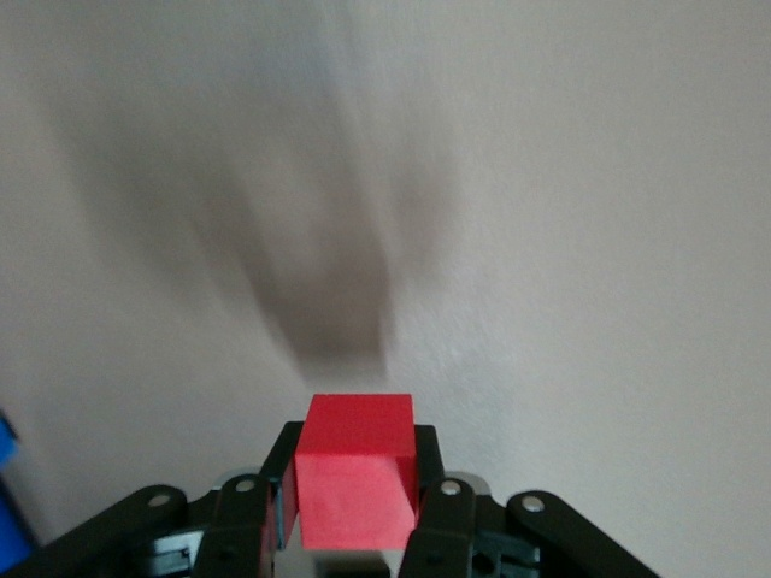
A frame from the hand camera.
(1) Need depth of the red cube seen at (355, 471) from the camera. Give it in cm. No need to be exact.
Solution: About 13 cm.
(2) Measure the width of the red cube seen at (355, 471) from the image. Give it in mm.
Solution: About 34 mm.
